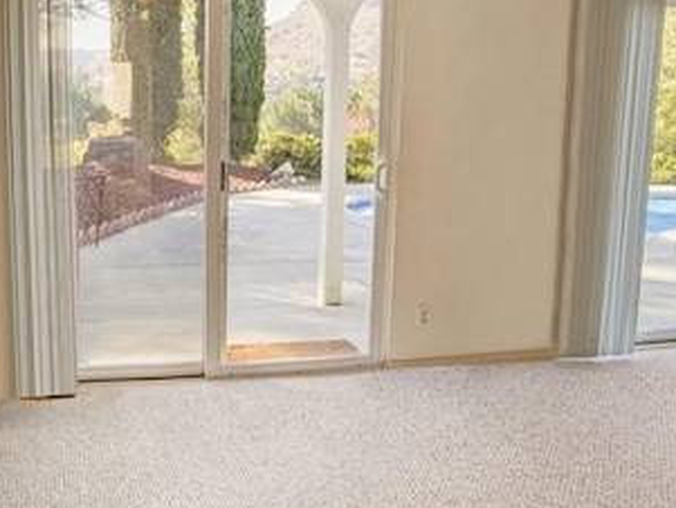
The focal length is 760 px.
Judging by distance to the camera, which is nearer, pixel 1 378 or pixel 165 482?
pixel 165 482

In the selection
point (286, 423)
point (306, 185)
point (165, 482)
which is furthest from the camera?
point (306, 185)

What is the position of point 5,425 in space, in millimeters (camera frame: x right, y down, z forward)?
(-1384, 712, 3085)

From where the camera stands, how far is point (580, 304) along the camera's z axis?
4176 mm

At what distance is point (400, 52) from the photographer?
368cm

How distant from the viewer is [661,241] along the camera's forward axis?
15.1 ft

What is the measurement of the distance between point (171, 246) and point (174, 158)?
1.39 feet

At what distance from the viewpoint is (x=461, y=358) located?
4117 mm

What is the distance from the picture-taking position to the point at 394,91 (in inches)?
146

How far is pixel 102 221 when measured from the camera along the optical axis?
345 centimetres

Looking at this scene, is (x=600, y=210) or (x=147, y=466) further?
(x=600, y=210)

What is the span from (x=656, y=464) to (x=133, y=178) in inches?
97.4

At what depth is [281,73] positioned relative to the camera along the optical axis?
144 inches

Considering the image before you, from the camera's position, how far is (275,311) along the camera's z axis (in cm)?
426

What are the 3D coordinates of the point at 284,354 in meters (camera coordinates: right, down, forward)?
(-0.29, 0.51, 3.93)

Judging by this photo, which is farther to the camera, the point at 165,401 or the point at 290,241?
the point at 290,241

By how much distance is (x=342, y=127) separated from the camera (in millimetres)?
3943

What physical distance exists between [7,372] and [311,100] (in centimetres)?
194

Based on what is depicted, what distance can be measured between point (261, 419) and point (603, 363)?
1.94m

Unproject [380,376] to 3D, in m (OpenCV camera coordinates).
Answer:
(0.20, 0.61, 3.86)

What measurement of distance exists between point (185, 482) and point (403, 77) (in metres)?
2.12

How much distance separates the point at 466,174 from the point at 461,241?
1.13 feet

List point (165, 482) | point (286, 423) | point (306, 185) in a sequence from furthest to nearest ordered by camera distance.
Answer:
point (306, 185) > point (286, 423) > point (165, 482)
